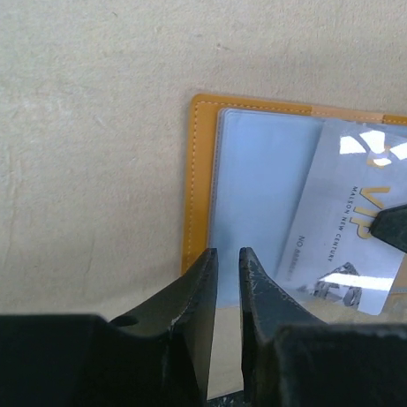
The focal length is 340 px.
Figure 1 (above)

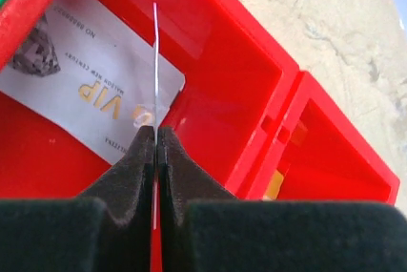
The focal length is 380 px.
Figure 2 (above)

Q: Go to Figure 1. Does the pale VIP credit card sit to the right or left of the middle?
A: right
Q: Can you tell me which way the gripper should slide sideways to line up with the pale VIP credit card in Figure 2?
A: left
